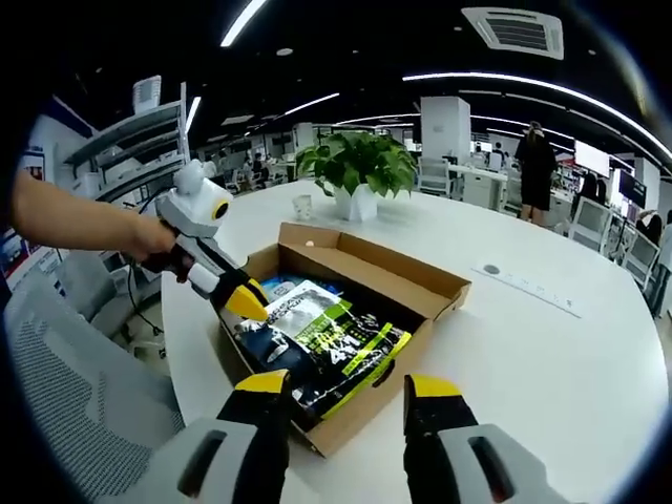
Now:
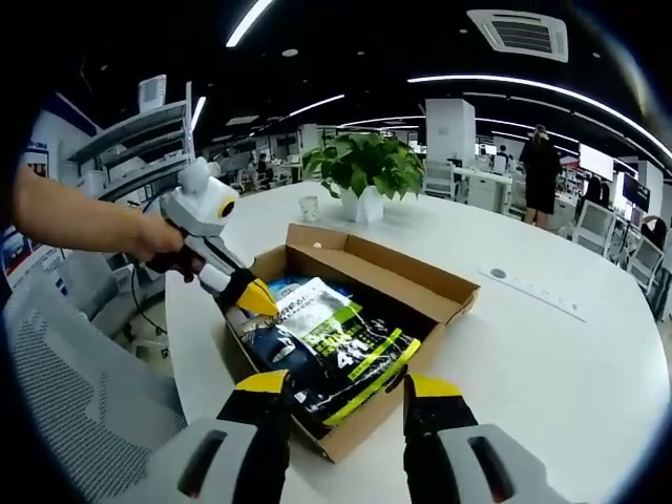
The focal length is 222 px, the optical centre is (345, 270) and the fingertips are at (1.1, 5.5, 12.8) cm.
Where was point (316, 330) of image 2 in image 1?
[307, 329]
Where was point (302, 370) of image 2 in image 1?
[297, 368]
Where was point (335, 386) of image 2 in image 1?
[329, 382]
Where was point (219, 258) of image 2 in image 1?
[210, 259]
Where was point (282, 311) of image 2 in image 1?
[274, 311]
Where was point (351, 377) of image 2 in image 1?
[345, 372]
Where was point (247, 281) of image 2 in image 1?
[236, 284]
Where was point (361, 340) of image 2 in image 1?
[353, 336]
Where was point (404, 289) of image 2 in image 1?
[394, 285]
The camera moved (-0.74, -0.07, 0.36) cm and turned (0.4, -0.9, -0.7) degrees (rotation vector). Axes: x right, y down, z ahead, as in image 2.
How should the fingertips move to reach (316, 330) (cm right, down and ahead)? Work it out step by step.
Match in image 1: (307, 329)
Lens distortion: small
Without the rotation = (307, 329) rotated by (-0.4, 0.9, 0.7) degrees = (310, 330)
Parallax in x = 310 - 316 = -6 px, too small to triangulate
Depth by eye ~ 22.3 cm
Right of the camera ~ -3.0 cm
Down from the camera ~ 6.3 cm
Offset = (right, down, depth) - fingertips = (-3.0, 6.3, 22.3) - (1.1, 5.5, 12.8) = (-4.1, 0.8, 9.5) cm
Between the fingers? no
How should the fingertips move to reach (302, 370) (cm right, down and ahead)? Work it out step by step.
Match in image 1: (297, 368)
Lens distortion: small
Without the rotation = (297, 368) rotated by (-0.4, 0.9, 0.7) degrees = (299, 369)
Parallax in x = 299 - 302 = -3 px, too small to triangulate
Depth by eye ~ 18.4 cm
Right of the camera ~ -3.8 cm
Down from the camera ~ 9.0 cm
Offset = (right, down, depth) - fingertips = (-3.8, 9.0, 18.4) - (1.1, 5.5, 12.8) = (-4.9, 3.5, 5.6) cm
Between the fingers? no
